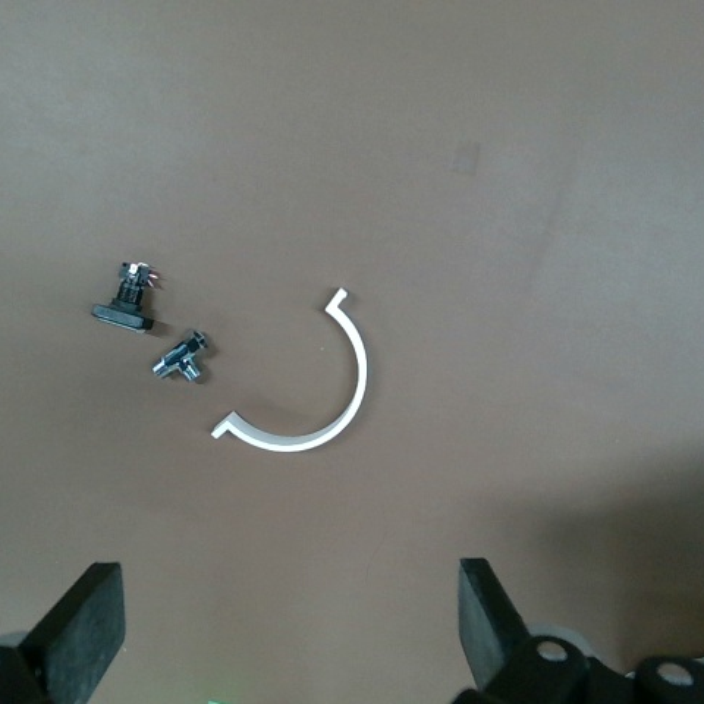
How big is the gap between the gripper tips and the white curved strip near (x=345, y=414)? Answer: 15.7 inches.
